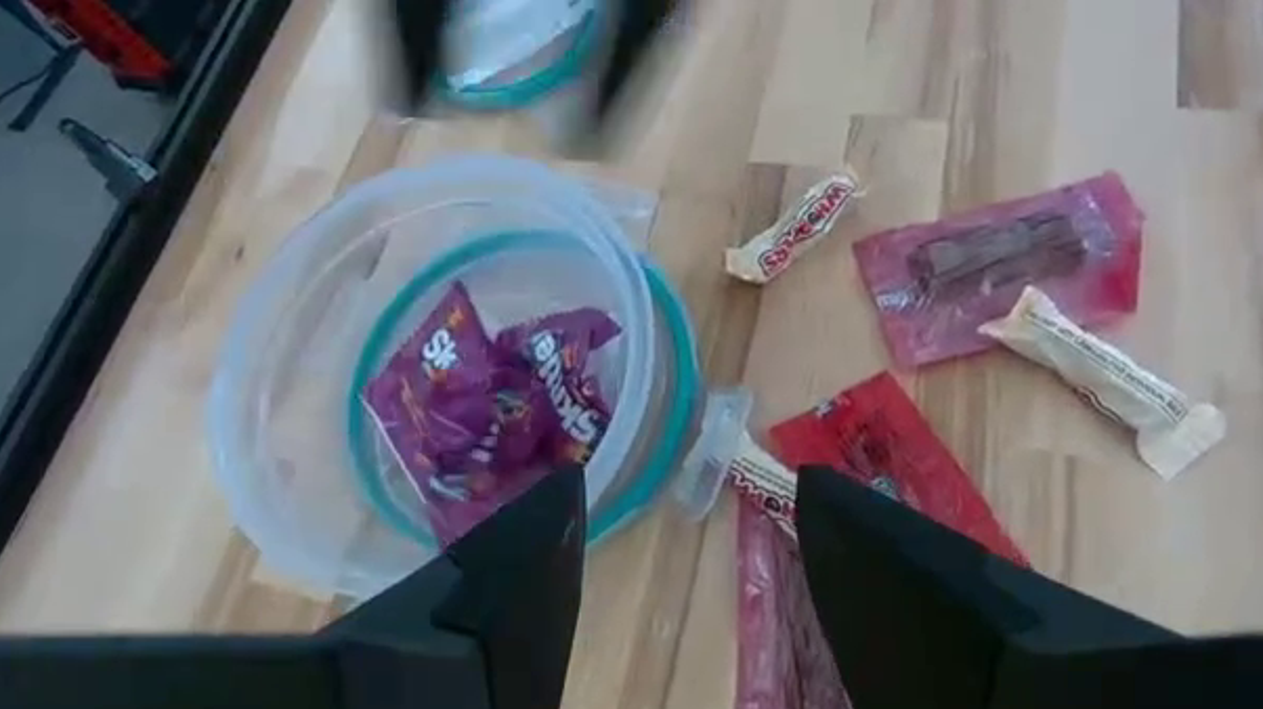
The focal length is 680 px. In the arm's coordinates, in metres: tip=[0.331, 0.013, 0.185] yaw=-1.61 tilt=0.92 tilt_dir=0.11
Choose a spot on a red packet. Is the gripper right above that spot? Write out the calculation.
Red packet: pixel (867, 437)
Spot straight below the gripper: (756, 673)
Gap right in the picture ≈ 0.054 m
Gap up in the picture ≈ 0.084 m
Picture right, in the arm's axes = (cos(yaw), sin(yaw)) = (cos(-1.61), sin(-1.61)) = (-0.039, -0.999)
Picture up, in the arm's axes = (-sin(yaw), cos(yaw)) = (0.999, -0.039)
Move = gap right × picture right + gap up × picture up = 0.054 × (-0.039, -0.999) + 0.084 × (0.999, -0.039) = (0.082, -0.057) m
Target = tip + move = (0.331, 0.013) + (0.082, -0.057) = (0.413, -0.044) m
Distance to move = √(0.082² + (-0.057)²) = 0.100 m
Lined up (within 0.02 m)? 0.100 ≥ 0.02, so no
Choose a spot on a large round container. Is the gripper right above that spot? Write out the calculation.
Large round container: pixel (479, 221)
Spot straight below the gripper: (756, 673)
Gap right in the picture ≈ -0.117 m
Gap up in the picture ≈ 0.210 m
Picture right, in the arm's axes = (cos(yaw), sin(yaw)) = (cos(-1.61), sin(-1.61)) = (-0.039, -0.999)
Picture up, in the arm's axes = (-sin(yaw), cos(yaw)) = (0.999, -0.039)
Move = gap right × picture right + gap up × picture up = -0.117 × (-0.039, -0.999) + 0.210 × (0.999, -0.039) = (0.214, 0.109) m
Target = tip + move = (0.331, 0.013) + (0.214, 0.109) = (0.545, 0.122) m
Distance to move = √(0.214² + 0.109²) = 0.240 m
Lined up (within 0.02 m)? 0.240 ≥ 0.02, so no
